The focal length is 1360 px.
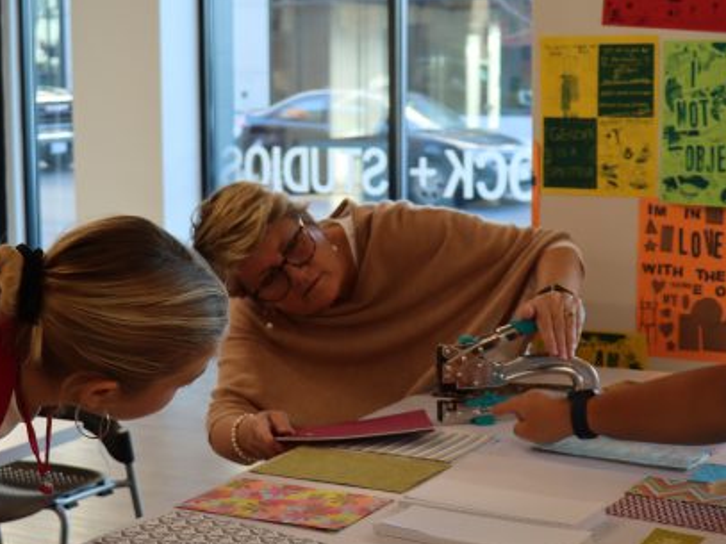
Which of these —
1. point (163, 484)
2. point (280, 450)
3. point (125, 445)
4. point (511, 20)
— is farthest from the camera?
point (511, 20)

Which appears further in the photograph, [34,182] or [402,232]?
[34,182]

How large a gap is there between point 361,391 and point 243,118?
5805mm

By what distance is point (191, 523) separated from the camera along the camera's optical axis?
1.77 meters

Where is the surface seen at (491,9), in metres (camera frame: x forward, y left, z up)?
(7.52, -0.71, 1.45)

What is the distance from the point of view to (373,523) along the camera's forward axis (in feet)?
5.80

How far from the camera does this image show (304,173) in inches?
324

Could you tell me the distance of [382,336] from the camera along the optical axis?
8.86 feet

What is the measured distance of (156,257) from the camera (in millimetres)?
1613

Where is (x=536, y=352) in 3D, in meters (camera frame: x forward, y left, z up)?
(2.63, -0.33, -0.15)

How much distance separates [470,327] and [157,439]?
9.44ft

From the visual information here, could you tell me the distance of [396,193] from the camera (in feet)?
26.0

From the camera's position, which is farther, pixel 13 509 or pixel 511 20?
pixel 511 20

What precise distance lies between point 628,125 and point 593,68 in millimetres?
137

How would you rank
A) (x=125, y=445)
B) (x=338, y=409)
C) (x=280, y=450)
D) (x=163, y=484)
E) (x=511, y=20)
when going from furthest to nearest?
(x=511, y=20), (x=163, y=484), (x=125, y=445), (x=338, y=409), (x=280, y=450)

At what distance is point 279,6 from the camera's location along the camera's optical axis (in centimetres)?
812

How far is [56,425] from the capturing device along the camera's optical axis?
4.03m

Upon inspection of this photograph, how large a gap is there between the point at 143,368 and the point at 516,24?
6.18 m

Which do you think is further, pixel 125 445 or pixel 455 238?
pixel 125 445

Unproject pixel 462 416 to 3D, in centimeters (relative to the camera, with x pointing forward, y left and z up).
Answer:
(234, -17, -25)

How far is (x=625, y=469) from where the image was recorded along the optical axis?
202cm

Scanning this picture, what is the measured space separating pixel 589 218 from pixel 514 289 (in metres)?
0.26

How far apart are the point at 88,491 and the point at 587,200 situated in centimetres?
137
